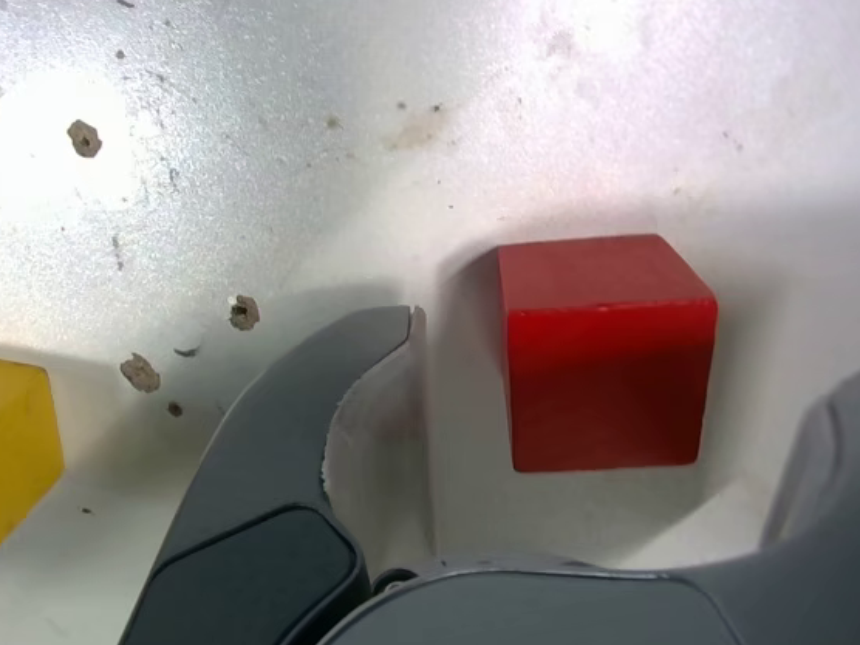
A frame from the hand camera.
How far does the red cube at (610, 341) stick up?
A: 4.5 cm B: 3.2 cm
A
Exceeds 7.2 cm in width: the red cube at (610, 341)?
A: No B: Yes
A
